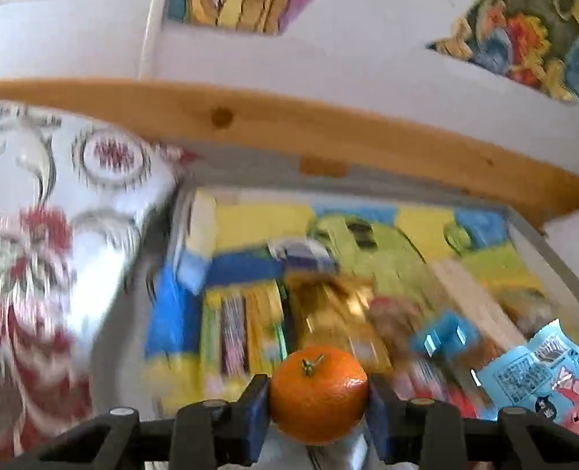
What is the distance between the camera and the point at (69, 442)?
77 millimeters.

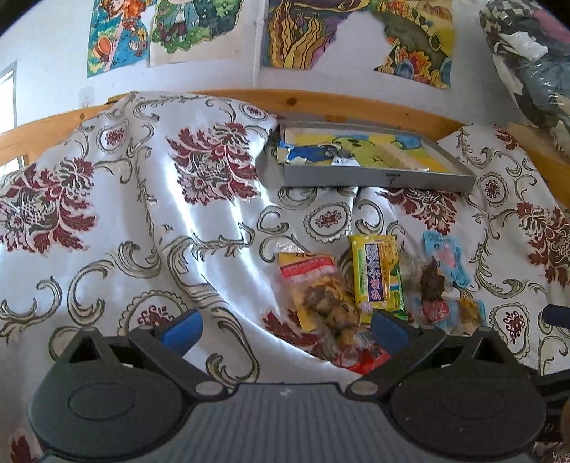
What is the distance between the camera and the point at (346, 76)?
564 millimeters.

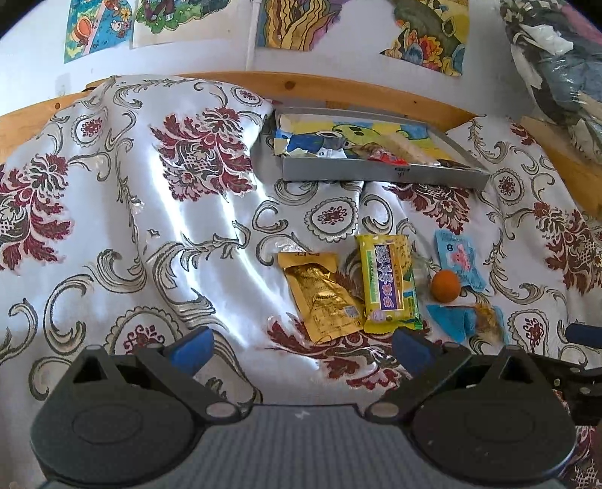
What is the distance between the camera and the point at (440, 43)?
484 millimeters.

